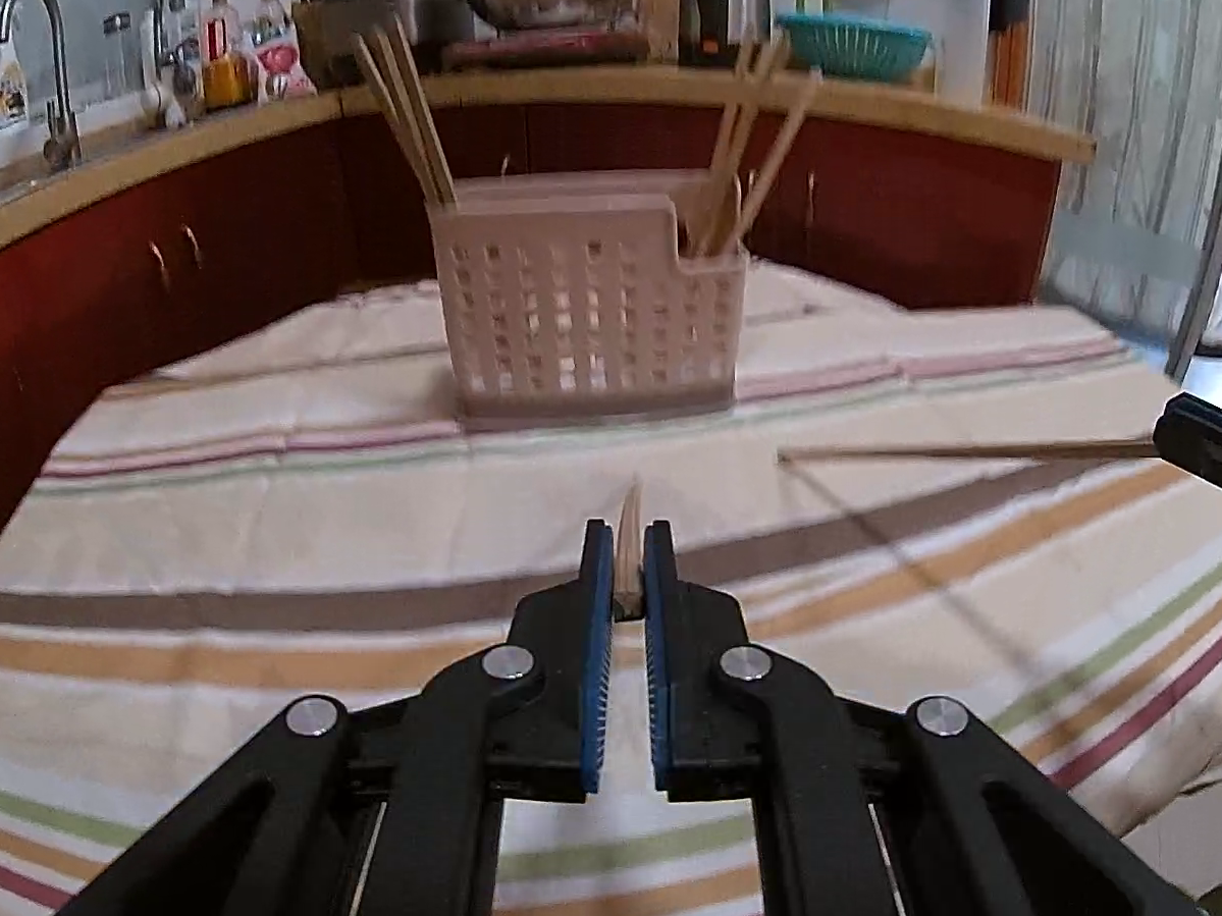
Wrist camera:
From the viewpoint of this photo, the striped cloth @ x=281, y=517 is 32 cm away.
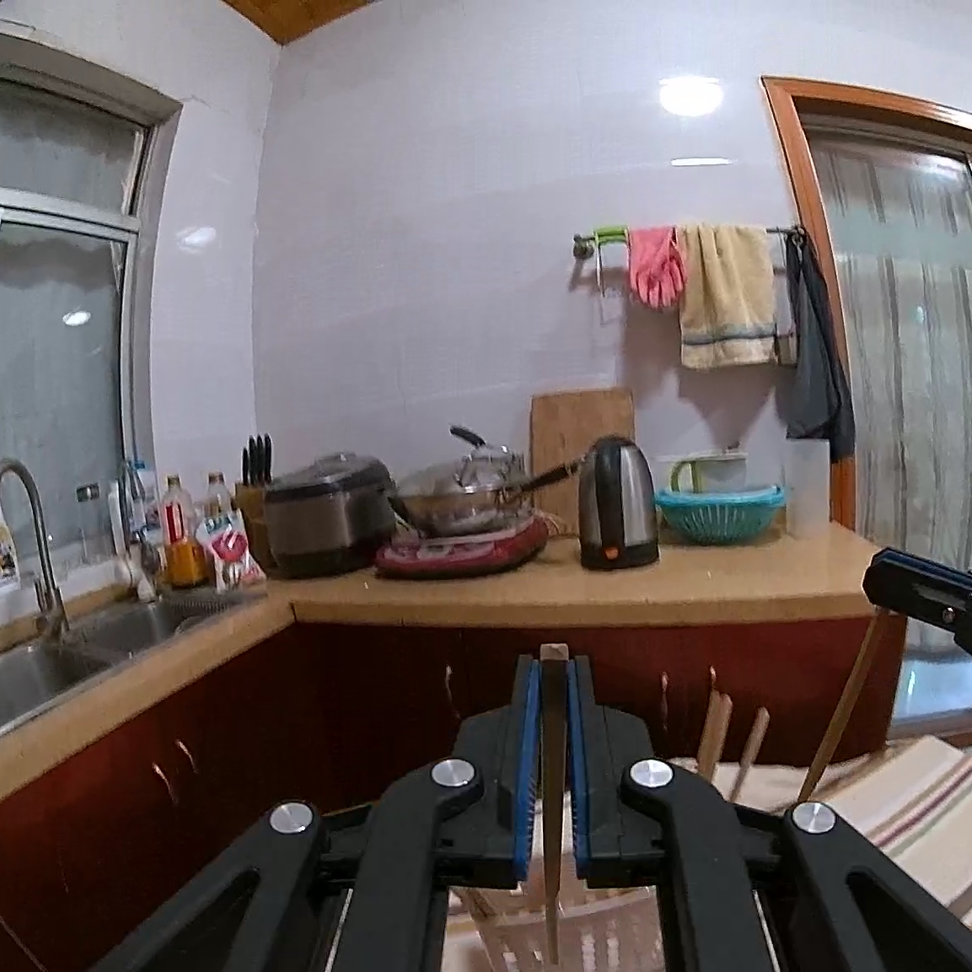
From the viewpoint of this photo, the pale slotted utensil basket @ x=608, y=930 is 29 cm away.
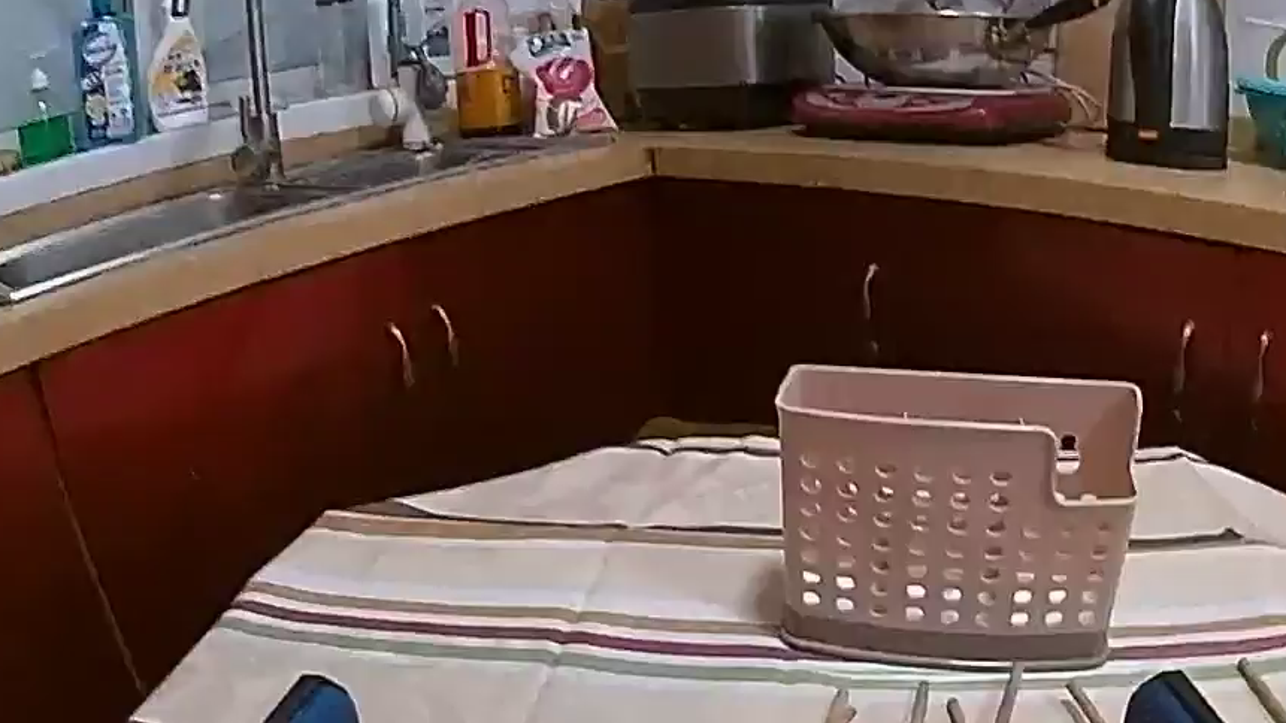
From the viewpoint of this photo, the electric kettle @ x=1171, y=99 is 88 cm away.
